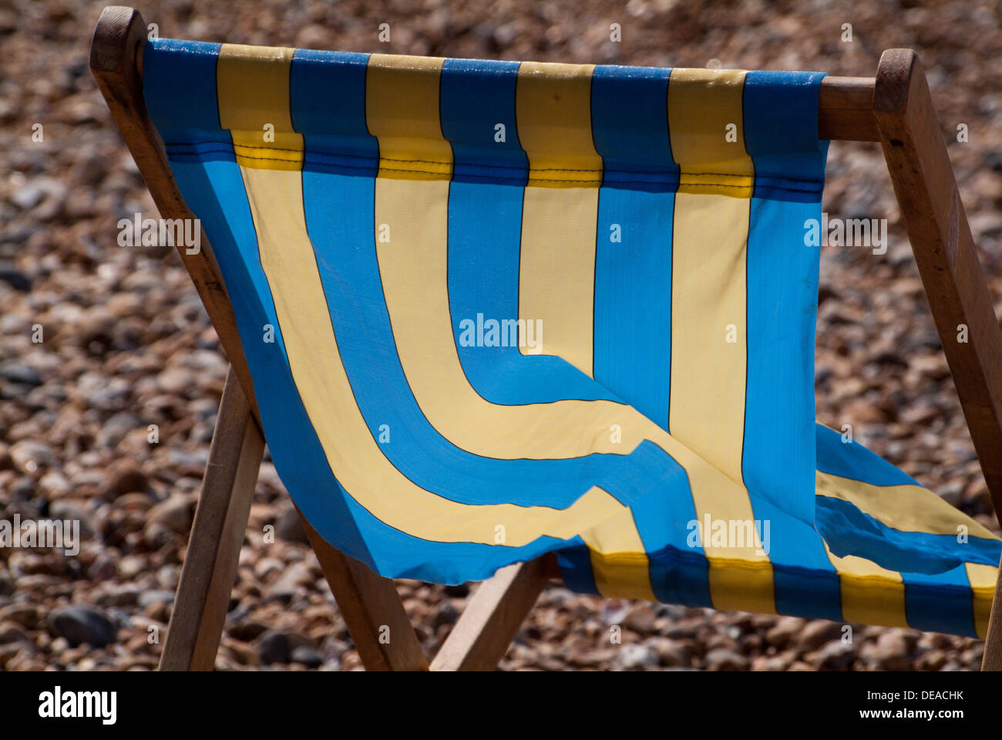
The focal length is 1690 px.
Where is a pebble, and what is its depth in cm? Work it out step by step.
Pixel: (81, 626)
Edge pixels: (48, 618), (116, 633)
Span in pixels = sqrt((116 - 48)^2 + (633 - 618)^2) = 70 px
Physical span ≈ 6.4 cm
Distance from the camera = focal length * physical span / span in pixels = 1690 * 6.4 / 70 = 154.5 cm
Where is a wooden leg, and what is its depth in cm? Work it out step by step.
Pixel: (214, 535)
Edge pixels: (187, 668), (236, 376)
Span in pixels = sqrt((236 - 187)^2 + (668 - 376)^2) = 296 px
Physical span ≈ 18.8 cm
Distance from the camera = focal length * physical span / span in pixels = 1690 * 18.8 / 296 = 107.3 cm
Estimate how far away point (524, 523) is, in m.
1.063
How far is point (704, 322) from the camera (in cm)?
98.9
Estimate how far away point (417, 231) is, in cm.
102.8
